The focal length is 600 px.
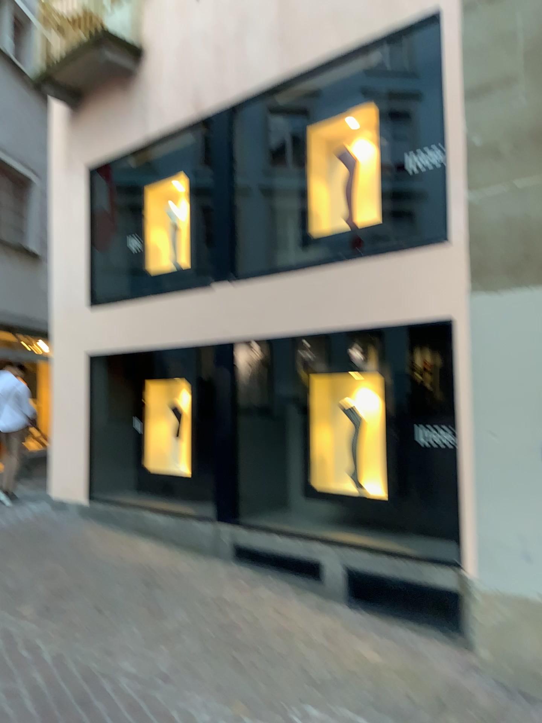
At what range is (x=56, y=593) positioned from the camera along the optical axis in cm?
465

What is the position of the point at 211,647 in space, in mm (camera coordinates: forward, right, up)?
(3939, -382, -1925)

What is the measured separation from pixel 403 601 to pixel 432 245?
255 cm

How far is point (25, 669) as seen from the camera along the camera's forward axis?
3.53 m

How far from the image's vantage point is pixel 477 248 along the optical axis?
12.7 ft

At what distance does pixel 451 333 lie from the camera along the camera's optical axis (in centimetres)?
393

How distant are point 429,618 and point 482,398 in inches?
63.8

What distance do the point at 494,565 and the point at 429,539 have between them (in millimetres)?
866

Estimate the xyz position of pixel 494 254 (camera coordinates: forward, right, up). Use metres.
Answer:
(3.82, 1.43, 0.63)

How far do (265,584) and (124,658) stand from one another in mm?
1442

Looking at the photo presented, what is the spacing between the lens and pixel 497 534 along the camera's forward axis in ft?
12.0

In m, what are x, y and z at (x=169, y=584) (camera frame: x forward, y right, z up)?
(4.90, -0.82, -1.89)

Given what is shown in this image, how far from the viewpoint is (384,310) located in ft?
14.6

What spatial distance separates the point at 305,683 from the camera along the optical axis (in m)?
3.52

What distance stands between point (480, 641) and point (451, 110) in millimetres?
3473

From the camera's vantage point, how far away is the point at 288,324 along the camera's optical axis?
196 inches

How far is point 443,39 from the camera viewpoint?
4.25 metres
